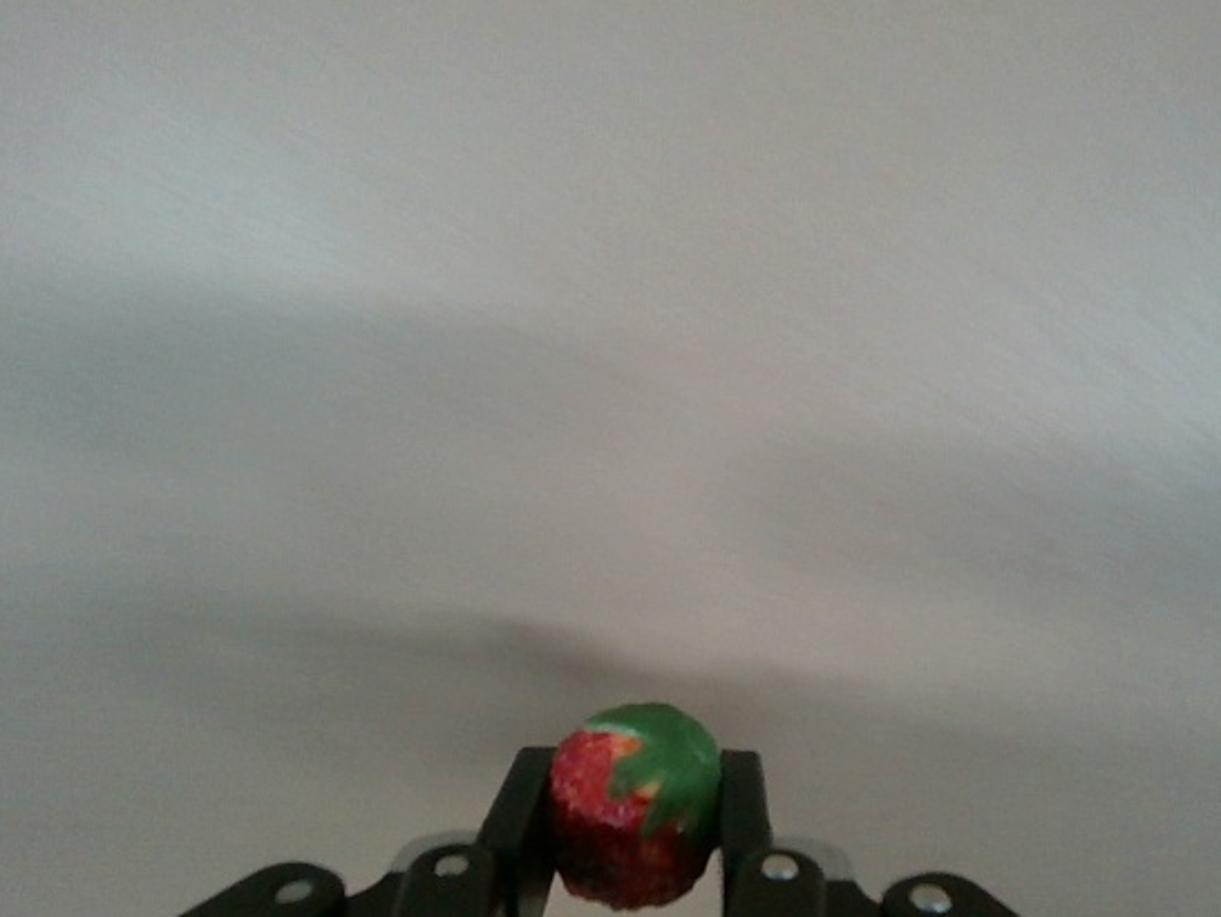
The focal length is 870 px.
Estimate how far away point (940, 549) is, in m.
0.190
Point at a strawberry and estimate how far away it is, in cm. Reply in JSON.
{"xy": [636, 770], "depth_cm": 13.6}
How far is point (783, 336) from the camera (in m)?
0.185
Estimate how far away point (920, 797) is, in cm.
19.9
